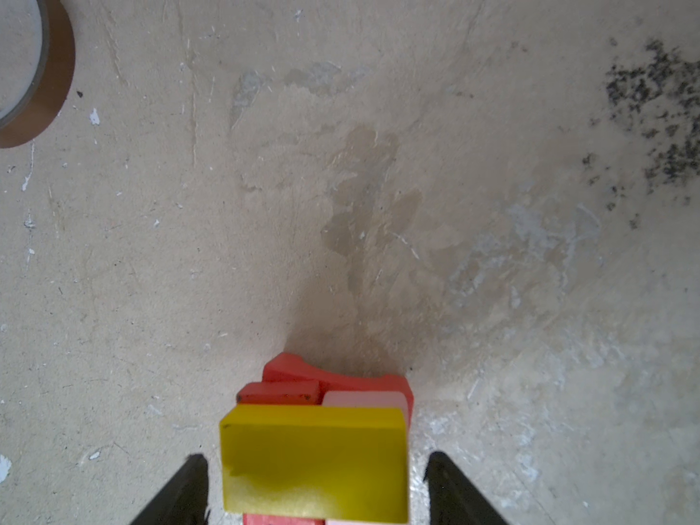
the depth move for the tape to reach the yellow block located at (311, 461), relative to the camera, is closer
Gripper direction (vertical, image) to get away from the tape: down.
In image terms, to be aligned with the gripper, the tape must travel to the right.
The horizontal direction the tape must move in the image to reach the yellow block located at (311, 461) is right.
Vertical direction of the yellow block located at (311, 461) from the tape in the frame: down
